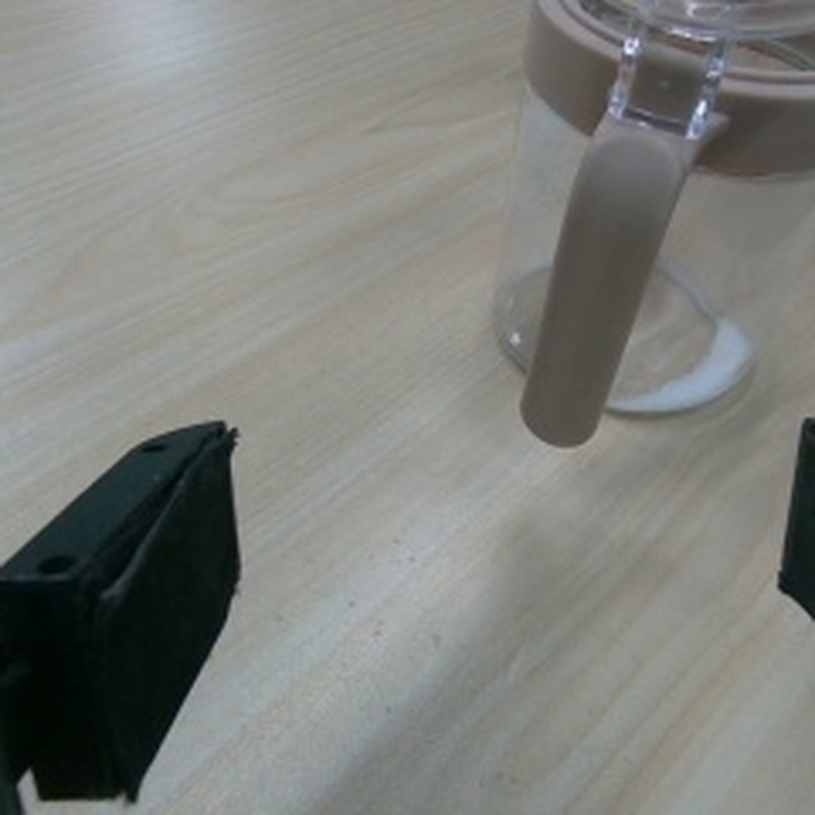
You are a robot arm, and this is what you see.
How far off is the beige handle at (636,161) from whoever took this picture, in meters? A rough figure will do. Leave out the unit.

0.12

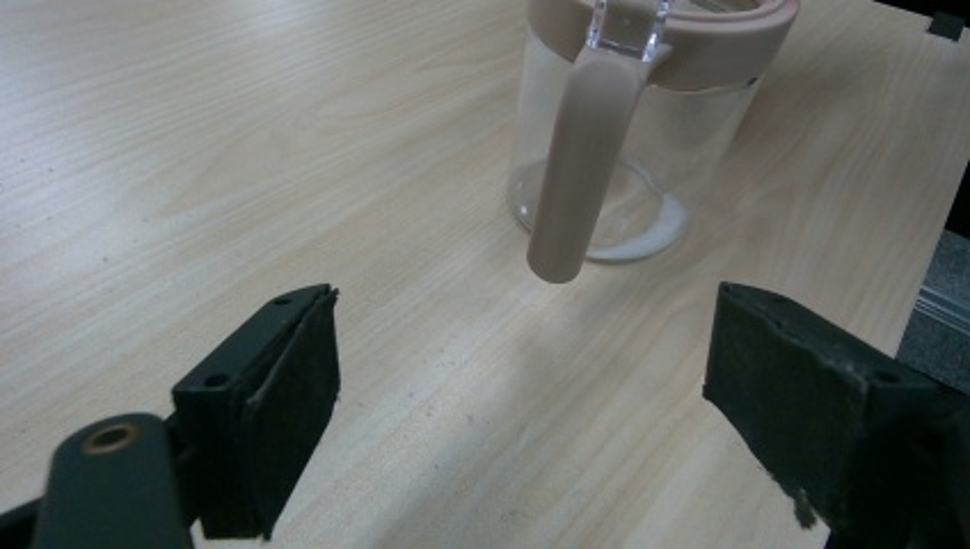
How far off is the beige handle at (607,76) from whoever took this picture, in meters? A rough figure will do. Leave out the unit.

0.12

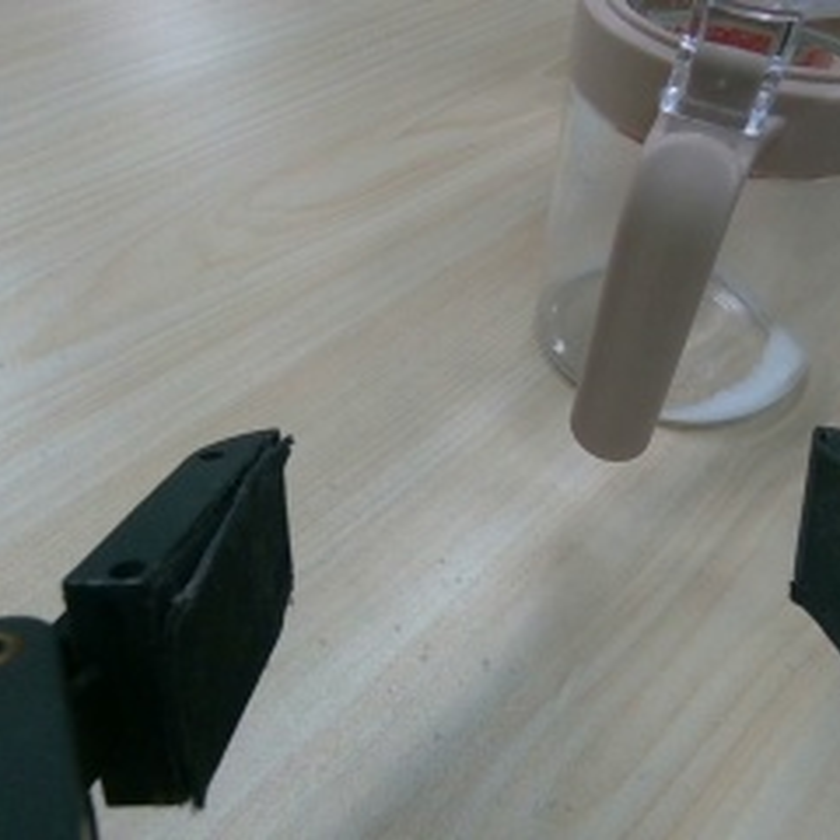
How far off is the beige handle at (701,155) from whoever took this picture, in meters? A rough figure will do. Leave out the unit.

0.12

